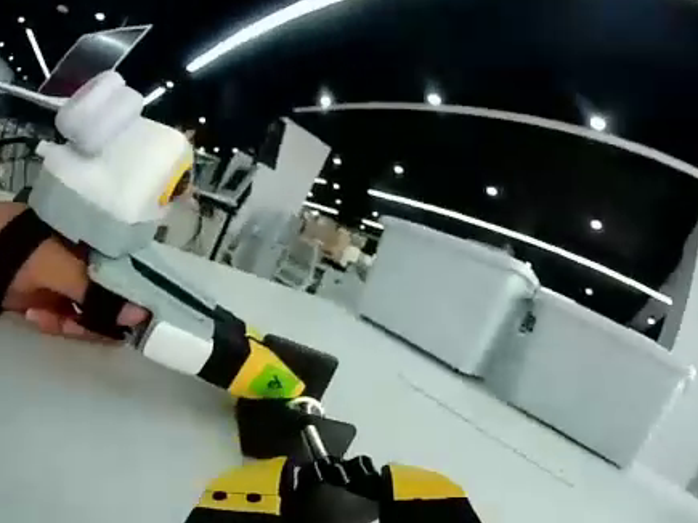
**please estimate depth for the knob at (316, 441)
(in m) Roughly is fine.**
about 0.13 m

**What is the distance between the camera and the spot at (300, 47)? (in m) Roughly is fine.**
about 3.25 m

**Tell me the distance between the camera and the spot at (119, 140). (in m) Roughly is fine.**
about 0.12 m

